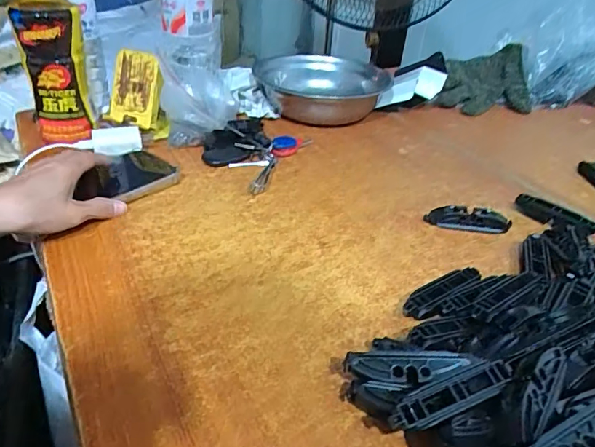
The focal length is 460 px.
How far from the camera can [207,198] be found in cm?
47.6

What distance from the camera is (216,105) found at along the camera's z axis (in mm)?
553

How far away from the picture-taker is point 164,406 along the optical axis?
0.903 ft

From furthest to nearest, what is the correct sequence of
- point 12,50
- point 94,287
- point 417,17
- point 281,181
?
point 12,50 > point 417,17 > point 281,181 > point 94,287

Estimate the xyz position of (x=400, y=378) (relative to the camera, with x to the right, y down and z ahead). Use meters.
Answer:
(0.062, 0.092, 0.274)

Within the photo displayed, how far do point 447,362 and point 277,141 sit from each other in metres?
0.357

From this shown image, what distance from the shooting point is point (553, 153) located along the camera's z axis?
0.605m

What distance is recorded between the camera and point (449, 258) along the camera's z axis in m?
0.413

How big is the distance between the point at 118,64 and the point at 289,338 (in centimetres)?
41.0

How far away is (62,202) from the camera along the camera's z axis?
38.7cm

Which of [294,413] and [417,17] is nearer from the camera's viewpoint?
[294,413]

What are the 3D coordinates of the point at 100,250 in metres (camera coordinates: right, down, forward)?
(-0.169, 0.023, 0.393)

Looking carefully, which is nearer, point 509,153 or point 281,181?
point 281,181

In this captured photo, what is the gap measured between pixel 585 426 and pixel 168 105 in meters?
0.506

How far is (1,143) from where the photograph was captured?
0.664m

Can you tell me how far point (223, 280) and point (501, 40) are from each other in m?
0.741

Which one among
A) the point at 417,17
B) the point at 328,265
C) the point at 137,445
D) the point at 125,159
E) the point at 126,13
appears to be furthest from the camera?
the point at 126,13

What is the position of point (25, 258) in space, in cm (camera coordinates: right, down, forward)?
(-47.8, 6.1, 80.5)

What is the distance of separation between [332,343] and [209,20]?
49.2cm

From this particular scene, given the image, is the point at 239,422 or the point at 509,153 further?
the point at 509,153

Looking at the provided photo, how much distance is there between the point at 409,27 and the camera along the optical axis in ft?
2.603

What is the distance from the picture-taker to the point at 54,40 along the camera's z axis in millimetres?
484

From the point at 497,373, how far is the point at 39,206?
35.9 centimetres
